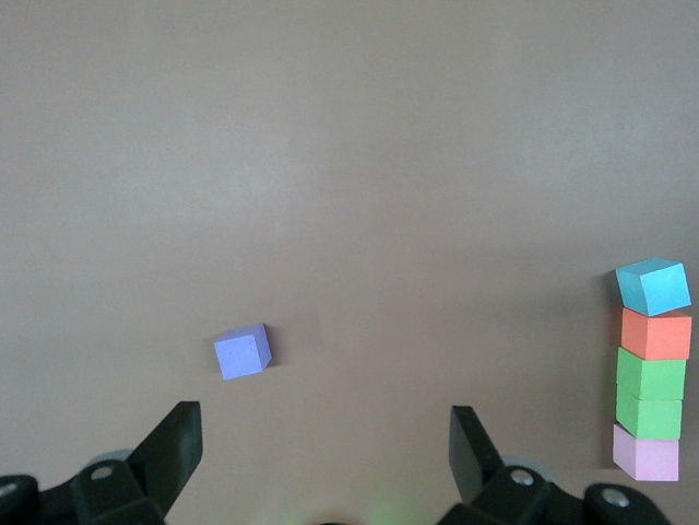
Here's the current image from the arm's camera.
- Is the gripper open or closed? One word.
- Open
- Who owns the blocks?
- The photo can't tell me who owns them.
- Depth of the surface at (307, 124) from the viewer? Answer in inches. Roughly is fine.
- 25 in.
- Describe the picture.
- Seen from above a plain grey surface, several colored blocks are stacked at the right, a single blue-purple block sits apart at the left, and two black gripper fingers show at the bottom.
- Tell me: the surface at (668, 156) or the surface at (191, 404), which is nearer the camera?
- The surface at (191, 404).
